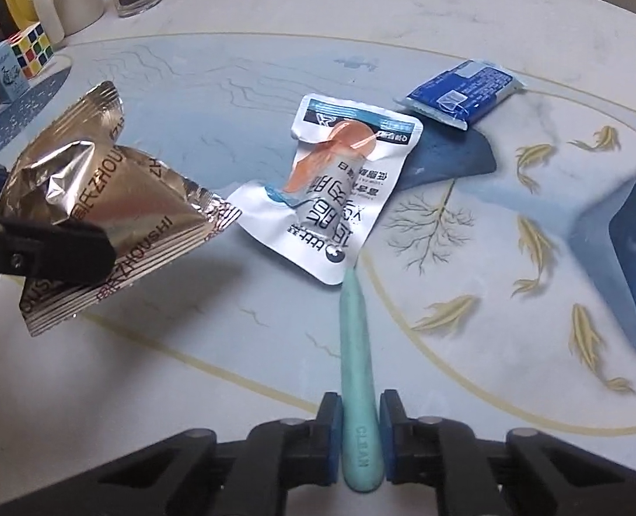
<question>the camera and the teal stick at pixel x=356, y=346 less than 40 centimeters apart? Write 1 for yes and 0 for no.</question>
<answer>1</answer>
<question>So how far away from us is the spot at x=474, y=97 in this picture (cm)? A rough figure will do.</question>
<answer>26</answer>
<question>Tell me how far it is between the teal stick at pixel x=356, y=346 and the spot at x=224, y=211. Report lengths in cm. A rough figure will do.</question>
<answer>8</answer>
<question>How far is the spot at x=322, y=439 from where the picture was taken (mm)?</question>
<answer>97</answer>
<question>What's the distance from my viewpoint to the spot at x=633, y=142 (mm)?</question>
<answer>246</answer>
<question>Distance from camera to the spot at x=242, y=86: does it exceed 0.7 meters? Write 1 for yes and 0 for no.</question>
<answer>0</answer>
